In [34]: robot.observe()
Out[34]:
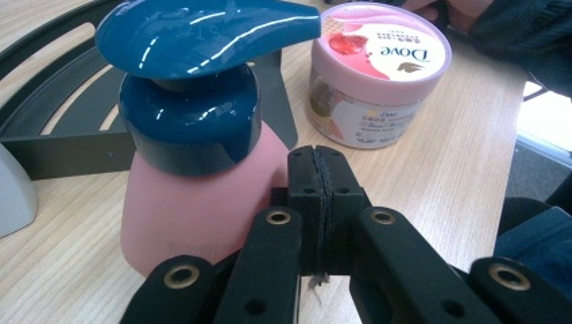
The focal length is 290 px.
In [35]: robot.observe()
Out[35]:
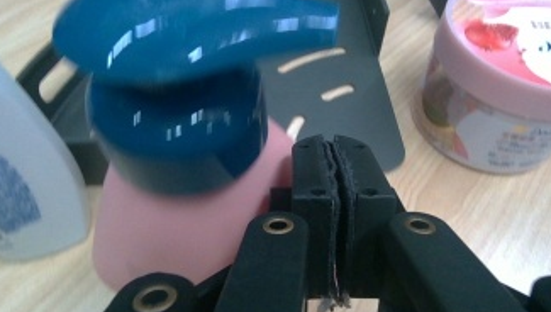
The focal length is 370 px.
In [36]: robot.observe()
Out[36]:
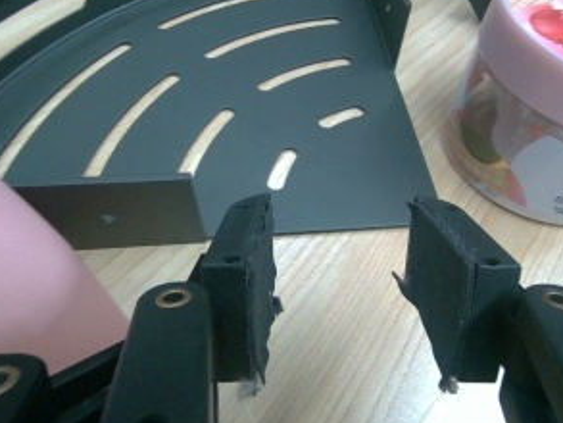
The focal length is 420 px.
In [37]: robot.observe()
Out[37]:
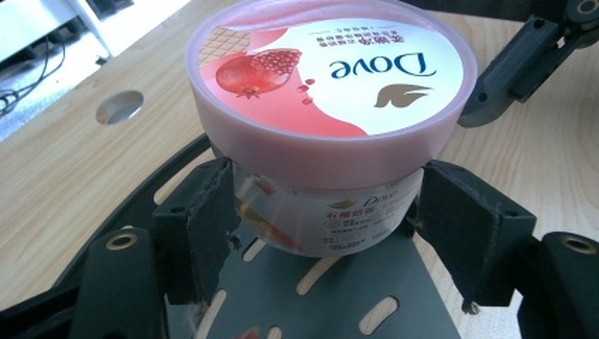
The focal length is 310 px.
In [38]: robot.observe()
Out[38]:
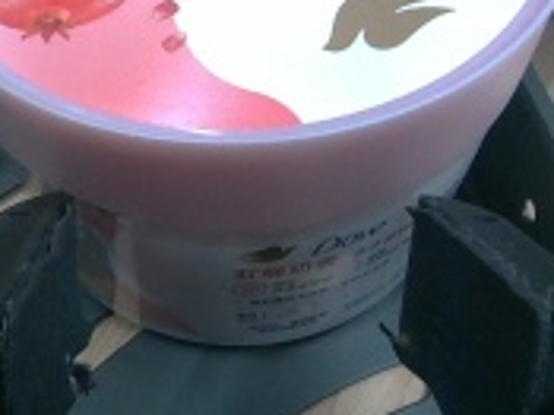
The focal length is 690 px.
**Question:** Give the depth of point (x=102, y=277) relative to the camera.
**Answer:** 11.1 cm

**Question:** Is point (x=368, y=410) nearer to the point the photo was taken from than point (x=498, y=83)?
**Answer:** no

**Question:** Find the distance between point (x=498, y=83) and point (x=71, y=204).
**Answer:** 5.8 cm

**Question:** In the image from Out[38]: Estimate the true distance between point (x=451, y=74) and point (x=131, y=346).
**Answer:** 8.4 cm

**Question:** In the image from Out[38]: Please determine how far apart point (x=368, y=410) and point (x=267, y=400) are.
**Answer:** 1.9 cm

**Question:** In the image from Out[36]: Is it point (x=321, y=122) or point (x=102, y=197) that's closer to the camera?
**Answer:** point (x=102, y=197)

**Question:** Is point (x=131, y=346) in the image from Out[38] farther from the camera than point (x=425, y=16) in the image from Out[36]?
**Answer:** no

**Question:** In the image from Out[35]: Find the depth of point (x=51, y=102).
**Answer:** 24.0 cm

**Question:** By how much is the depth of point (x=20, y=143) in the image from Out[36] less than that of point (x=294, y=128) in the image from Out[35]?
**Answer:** 3.7 cm

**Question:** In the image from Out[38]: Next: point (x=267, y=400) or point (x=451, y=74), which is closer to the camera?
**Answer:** point (x=451, y=74)

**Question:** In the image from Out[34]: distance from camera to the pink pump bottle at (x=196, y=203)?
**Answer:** 9.1 cm

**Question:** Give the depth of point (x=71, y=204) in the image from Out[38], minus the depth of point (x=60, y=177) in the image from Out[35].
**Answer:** -7.3 cm

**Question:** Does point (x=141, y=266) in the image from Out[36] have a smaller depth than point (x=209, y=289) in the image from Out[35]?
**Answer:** no

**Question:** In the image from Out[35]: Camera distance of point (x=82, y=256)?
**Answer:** 19.1 cm

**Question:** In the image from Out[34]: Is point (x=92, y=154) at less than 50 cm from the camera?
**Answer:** yes

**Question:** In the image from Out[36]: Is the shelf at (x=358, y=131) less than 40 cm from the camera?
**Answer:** yes

